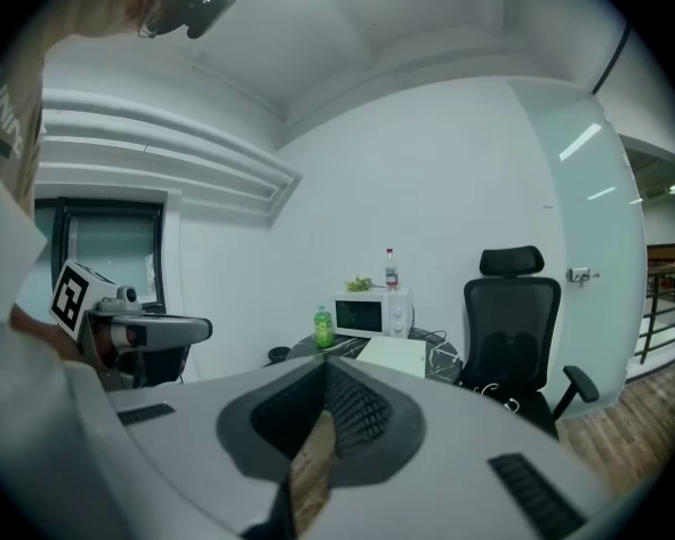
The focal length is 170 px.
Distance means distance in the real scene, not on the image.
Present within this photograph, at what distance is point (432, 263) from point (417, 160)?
724 millimetres

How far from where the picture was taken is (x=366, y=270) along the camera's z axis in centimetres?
128.2

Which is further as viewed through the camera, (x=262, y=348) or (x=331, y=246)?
(x=262, y=348)

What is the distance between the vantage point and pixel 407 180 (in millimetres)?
1089

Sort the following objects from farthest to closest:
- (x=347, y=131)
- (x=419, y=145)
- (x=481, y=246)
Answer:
(x=347, y=131) > (x=419, y=145) > (x=481, y=246)

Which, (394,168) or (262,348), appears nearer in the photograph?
(394,168)

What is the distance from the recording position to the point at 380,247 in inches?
47.98

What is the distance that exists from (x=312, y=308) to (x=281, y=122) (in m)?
2.480

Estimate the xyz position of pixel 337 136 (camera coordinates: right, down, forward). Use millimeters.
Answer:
(11, -1223, 1348)

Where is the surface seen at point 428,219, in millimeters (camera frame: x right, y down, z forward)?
(599, -328, 1040)

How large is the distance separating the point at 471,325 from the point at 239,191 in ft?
7.131

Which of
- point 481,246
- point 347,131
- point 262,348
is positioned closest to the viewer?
point 481,246

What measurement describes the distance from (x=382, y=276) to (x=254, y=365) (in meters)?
1.556

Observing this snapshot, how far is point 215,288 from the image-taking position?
4.280ft

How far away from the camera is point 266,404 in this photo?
5.9 centimetres

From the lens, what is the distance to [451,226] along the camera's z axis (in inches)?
38.20

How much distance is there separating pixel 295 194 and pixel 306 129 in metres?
0.766

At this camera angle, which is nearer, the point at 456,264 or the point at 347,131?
the point at 456,264

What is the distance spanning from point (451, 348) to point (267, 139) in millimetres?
2582

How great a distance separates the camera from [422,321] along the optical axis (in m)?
1.082

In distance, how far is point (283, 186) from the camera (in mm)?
1689

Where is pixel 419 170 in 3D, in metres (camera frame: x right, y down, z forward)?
(0.572, -0.683, 1.038)

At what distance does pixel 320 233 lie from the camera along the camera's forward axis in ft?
4.852
